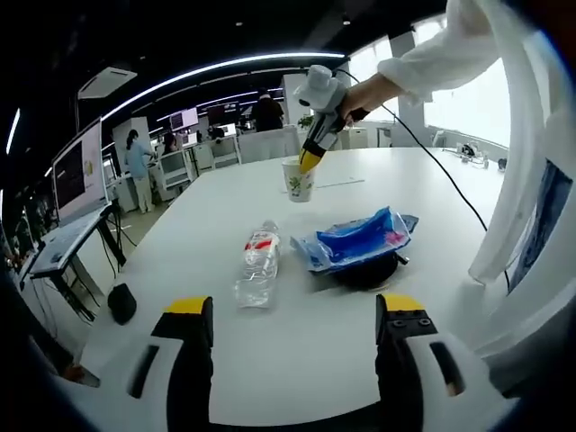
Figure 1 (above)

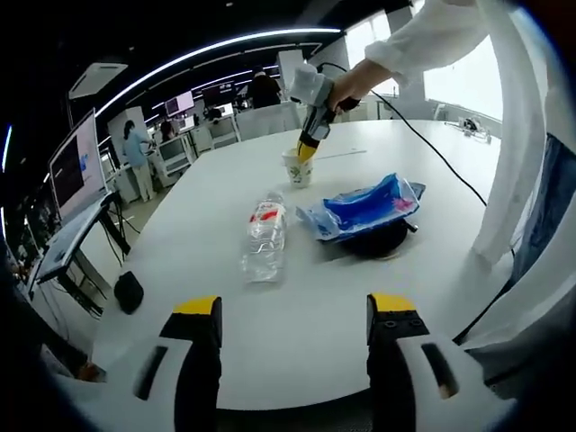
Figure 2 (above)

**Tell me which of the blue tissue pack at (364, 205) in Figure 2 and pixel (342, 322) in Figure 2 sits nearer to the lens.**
pixel (342, 322) in Figure 2

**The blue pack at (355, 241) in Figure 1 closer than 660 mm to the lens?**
yep

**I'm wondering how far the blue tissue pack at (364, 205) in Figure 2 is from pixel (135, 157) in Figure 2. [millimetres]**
3696

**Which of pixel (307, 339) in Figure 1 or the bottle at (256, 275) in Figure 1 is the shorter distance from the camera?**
pixel (307, 339) in Figure 1

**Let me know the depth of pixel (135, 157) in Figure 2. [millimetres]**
2349

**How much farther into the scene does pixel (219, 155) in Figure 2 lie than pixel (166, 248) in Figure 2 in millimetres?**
565

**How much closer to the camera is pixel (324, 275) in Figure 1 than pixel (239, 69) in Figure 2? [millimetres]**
3964

